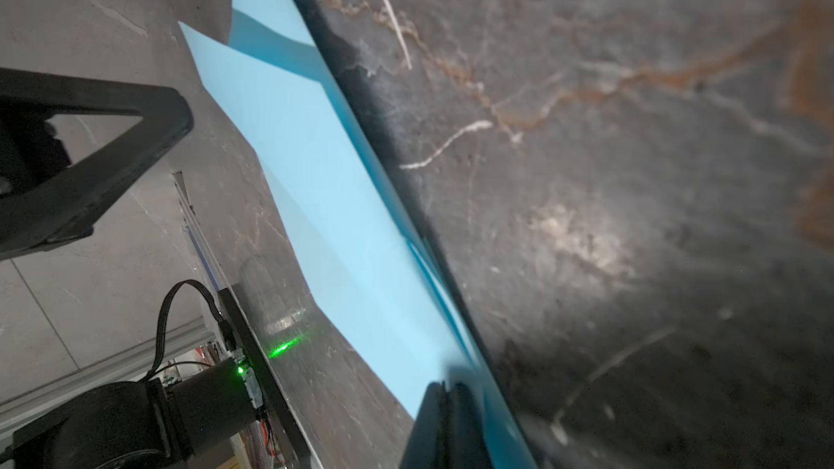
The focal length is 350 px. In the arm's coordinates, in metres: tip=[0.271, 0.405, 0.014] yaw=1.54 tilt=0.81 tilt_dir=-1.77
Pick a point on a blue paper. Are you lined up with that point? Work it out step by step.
Blue paper: pixel (369, 267)
Spot straight below the gripper: (455, 390)
Offset right in the image ≈ -0.034 m
Offset up in the image ≈ 0.025 m
Image right, in the arm's axes = (cos(yaw), sin(yaw)) = (cos(1.54), sin(1.54)) = (0.031, 1.000)
Image up, in the arm's axes = (-sin(yaw), cos(yaw)) = (-1.000, 0.031)
Move = offset right × image right + offset up × image up = -0.034 × (0.031, 1.000) + 0.025 × (-1.000, 0.031) = (-0.026, -0.033) m
Goal = tip + move = (0.271, 0.405) + (-0.026, -0.033) = (0.245, 0.372) m
Length of the move = √((-0.026)² + (-0.033)²) = 0.042 m
Lined up (within 0.02 m)? 0.042 ≥ 0.02, so no
